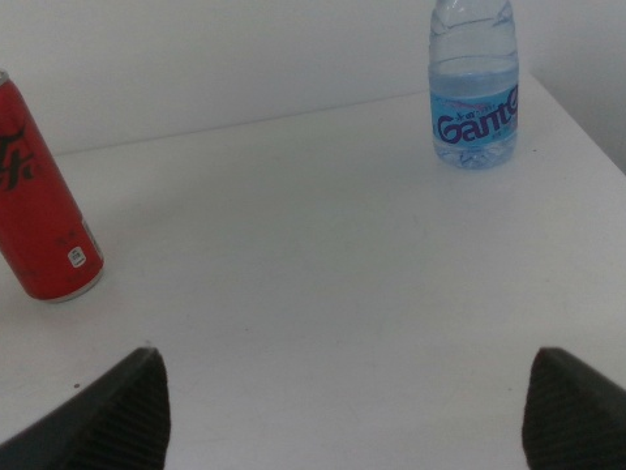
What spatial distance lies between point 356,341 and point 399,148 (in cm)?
23.8

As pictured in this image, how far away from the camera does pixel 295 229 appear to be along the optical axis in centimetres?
43.7

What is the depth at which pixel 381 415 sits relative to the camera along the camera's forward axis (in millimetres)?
286

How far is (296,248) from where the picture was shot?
416 millimetres

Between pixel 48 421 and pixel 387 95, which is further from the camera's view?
pixel 387 95

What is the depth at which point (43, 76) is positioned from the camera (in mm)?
605

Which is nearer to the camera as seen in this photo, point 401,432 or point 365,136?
point 401,432

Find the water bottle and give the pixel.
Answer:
[474, 90]

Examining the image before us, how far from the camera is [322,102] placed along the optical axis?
0.62 metres

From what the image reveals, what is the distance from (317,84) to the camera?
61.2 centimetres

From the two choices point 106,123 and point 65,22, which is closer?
point 65,22

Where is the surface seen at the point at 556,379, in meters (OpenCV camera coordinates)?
(0.043, 0.025, 0.104)

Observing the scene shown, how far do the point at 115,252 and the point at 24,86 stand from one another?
27.1 cm

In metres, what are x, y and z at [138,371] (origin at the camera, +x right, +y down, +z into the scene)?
(-0.030, 0.023, 0.102)

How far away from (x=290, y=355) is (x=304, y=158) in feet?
0.80

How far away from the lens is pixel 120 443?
93 millimetres

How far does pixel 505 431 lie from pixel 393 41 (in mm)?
428

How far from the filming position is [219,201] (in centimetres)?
49.2

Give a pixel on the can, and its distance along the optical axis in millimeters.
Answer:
(14, 189), 367 millimeters
